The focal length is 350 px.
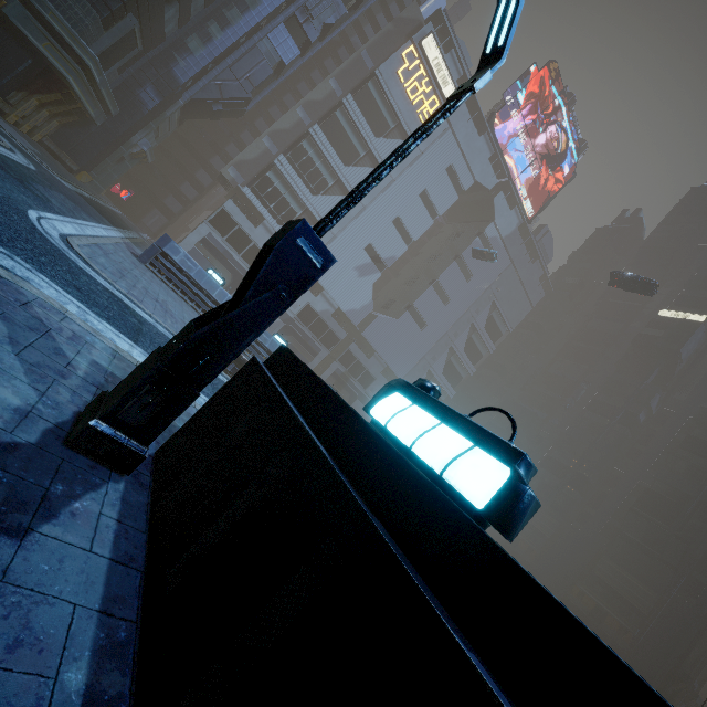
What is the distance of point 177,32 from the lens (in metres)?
29.7

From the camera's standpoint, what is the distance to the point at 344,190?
4841cm

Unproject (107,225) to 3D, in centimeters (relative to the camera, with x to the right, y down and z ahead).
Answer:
(-1387, -720, 1995)

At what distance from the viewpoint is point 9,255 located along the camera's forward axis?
5.59 metres

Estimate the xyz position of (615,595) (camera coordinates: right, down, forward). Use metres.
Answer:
(31.50, 29.11, 42.44)

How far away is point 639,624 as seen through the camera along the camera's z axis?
39531 millimetres

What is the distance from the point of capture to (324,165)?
46.4 m

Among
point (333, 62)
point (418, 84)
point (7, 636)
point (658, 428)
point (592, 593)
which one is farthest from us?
point (333, 62)

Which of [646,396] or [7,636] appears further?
[646,396]

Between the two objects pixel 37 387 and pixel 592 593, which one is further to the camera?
pixel 592 593

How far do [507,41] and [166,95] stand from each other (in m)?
37.3

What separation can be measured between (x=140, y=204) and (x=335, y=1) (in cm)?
3493

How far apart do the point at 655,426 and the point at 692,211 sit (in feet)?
152

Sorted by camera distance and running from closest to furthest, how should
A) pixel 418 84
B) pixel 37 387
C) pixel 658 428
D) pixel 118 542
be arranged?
pixel 118 542
pixel 37 387
pixel 418 84
pixel 658 428

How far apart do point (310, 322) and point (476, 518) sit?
5020 cm

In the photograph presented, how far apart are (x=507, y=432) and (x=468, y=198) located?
42.8 m

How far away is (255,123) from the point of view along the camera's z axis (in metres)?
53.6

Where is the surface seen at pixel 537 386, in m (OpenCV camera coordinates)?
(35.38, 6.27, 68.00)

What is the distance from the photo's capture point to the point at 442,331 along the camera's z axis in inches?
2453

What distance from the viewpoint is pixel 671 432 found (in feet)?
165

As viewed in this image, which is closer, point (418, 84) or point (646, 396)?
point (418, 84)

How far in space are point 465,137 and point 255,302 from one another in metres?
62.4

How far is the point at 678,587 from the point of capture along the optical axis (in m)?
39.9
